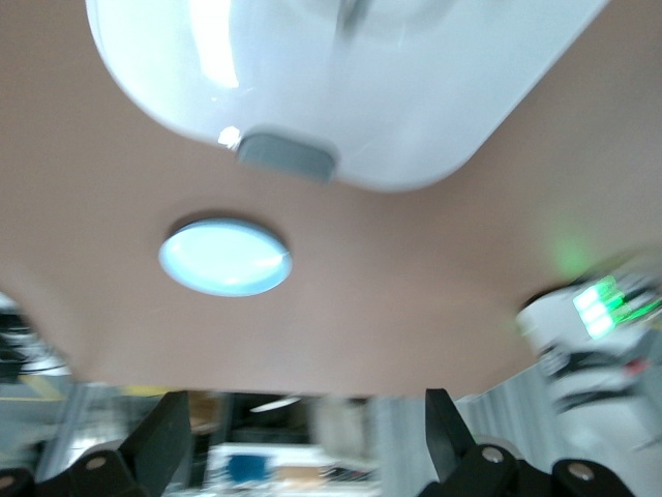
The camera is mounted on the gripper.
1. Check whether the distance from the camera to the surface at (318, 302) is below 0.4 m. Answer yes or no.
no
2. I'd like the distance from the camera to the surface at (157, 466). Answer in metres. Leave out the unit.
0.123
3. Say whether the box located at (352, 93) is located less than 0.5 m from the camera that shot this. Answer yes or no.
yes
